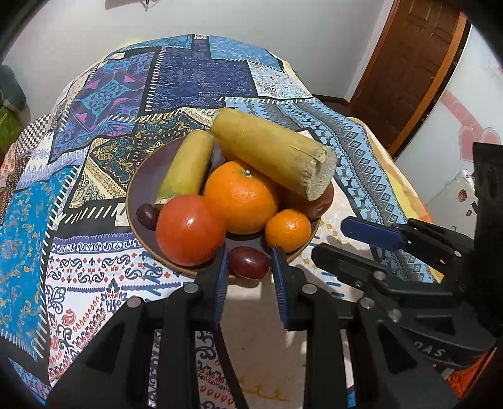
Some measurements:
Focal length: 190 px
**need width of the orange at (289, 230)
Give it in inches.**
1.4 in

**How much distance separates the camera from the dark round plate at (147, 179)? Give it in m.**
0.175 m

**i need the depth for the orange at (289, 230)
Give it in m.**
0.132 m

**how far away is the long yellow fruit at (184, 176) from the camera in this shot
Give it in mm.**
158 mm

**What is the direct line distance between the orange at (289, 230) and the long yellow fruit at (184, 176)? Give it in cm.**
9.7 cm

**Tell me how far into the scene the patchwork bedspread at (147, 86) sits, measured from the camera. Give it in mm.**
278 mm

